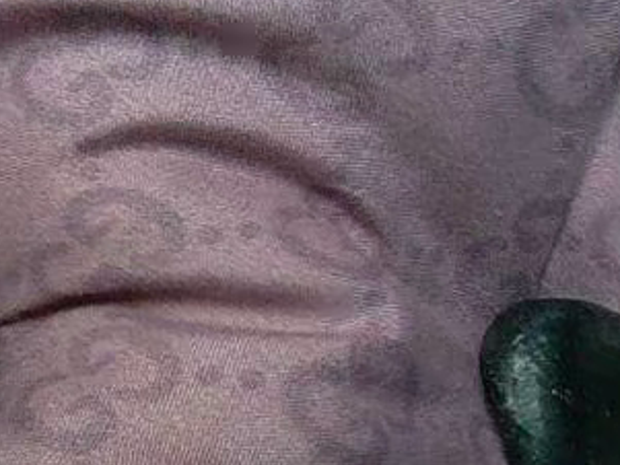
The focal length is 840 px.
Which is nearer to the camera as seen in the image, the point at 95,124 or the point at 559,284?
the point at 95,124

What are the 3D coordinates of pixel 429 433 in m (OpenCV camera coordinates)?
(0.012, 0.021, 0.088)

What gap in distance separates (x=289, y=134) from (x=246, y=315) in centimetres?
1.9

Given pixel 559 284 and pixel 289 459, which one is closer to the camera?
pixel 289 459

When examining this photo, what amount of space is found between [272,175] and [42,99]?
0.082 feet

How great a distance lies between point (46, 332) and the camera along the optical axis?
84 mm

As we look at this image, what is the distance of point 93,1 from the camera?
0.083 m

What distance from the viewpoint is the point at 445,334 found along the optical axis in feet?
0.309

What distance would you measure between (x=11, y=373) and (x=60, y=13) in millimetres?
37

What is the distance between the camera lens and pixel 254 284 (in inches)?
3.22

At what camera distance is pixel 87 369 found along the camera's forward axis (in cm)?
7.8

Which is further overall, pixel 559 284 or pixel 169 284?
pixel 559 284

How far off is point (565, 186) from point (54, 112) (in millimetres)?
58

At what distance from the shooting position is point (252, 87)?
84 mm

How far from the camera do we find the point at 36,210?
3.33 inches

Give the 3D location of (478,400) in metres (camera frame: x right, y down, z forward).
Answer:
(0.019, 0.019, 0.097)

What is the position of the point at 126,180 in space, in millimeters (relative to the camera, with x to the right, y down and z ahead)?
(-18, -5, 83)

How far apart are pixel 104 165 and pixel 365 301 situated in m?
0.030

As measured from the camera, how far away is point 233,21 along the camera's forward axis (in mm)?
83

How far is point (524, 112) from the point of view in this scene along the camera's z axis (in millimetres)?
95
